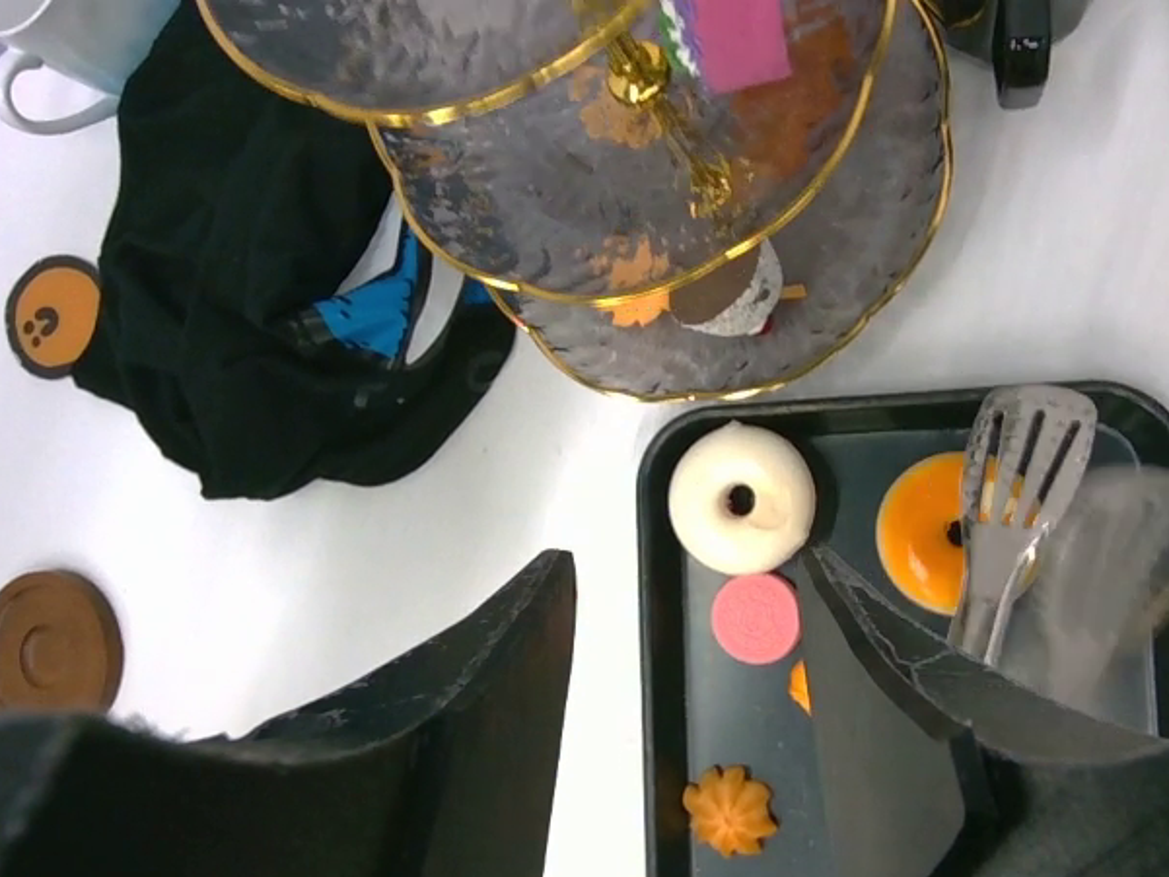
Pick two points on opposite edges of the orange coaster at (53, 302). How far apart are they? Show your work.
Actual size ≈ 8.1 cm
Opposite edges: (53, 257), (53, 378)
Apparent size = 378 - 257 = 121 px
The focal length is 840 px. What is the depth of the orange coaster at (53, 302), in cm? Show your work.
Depth = focal length × actual size / apparent size = 840 × 8.1 / 121 = 56.2 cm
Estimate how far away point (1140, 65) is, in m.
0.375
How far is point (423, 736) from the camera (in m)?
0.070
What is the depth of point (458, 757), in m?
0.074
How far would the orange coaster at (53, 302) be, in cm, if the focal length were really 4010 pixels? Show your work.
Depth = focal length × actual size / apparent size = 4010 × 8.1 / 121 = 268.4 cm
